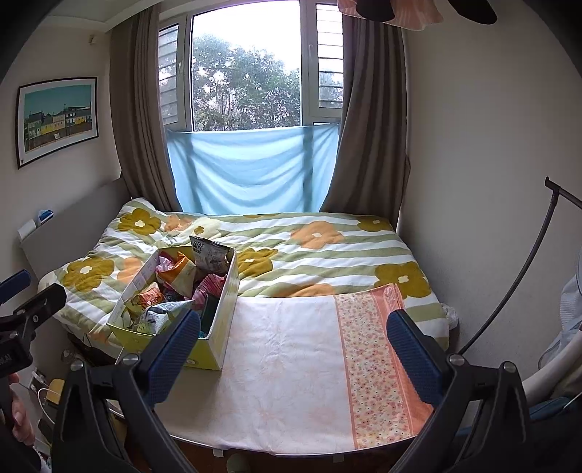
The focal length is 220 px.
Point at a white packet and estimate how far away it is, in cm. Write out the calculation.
Location: (210, 254)
Edges: (192, 251), (230, 264)
Size in pixels = sqrt((230 - 192)^2 + (264 - 251)^2) = 40 px
Physical size: about 10.1 cm
Depth = focal length * physical size / size in pixels = 220 * 10.1 / 40 = 55.5 cm
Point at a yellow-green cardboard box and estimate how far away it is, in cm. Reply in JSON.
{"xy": [212, 338], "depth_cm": 35.6}
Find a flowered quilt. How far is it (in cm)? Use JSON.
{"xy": [309, 250], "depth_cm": 111.5}
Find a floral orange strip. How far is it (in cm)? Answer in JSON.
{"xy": [374, 363], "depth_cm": 40.6}
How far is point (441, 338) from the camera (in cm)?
61.6
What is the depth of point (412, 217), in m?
1.255
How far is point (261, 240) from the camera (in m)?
1.214
